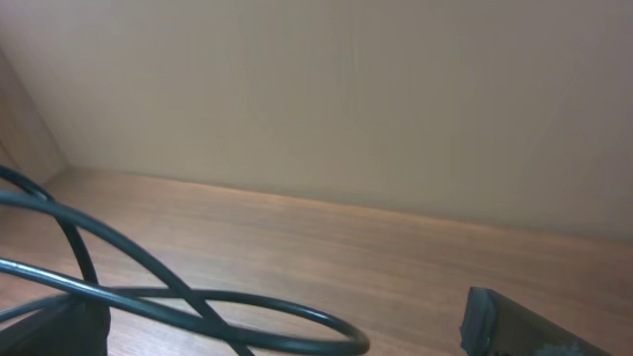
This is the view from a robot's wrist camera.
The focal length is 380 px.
depth reading for the surface at (x=632, y=108) ... 46.5 cm.
nearer of the surface at (x=57, y=244) and the surface at (x=597, y=56) ... The surface at (x=597, y=56).
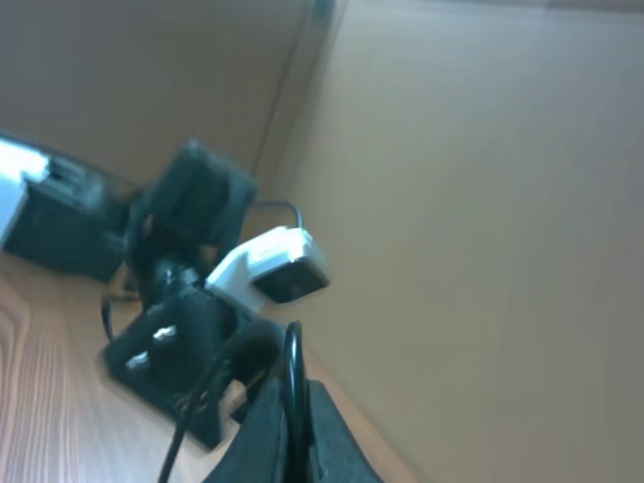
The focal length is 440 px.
depth reading for the surface at (x=176, y=264) ... 30.7 cm.
nearer of the surface at (x=255, y=374) and the surface at (x=499, y=130) ... The surface at (x=255, y=374).
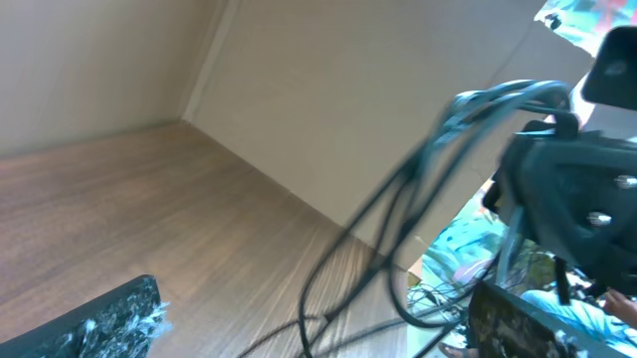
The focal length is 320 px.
depth reading for the surface at (x=376, y=222) ... 90.0 cm.
nearer of the surface at (x=397, y=147) and the surface at (x=277, y=276) ... The surface at (x=277, y=276).
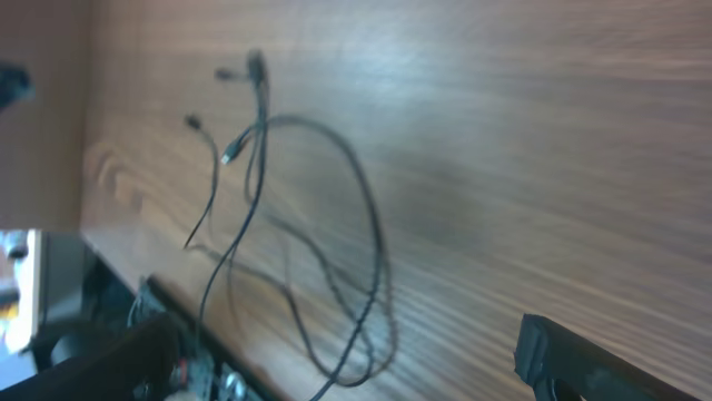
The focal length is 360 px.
depth reading for the surface at (x=386, y=328) ... 29.8 cm.
nearer of the surface at (x=253, y=90) and the surface at (x=480, y=74) ... The surface at (x=480, y=74).
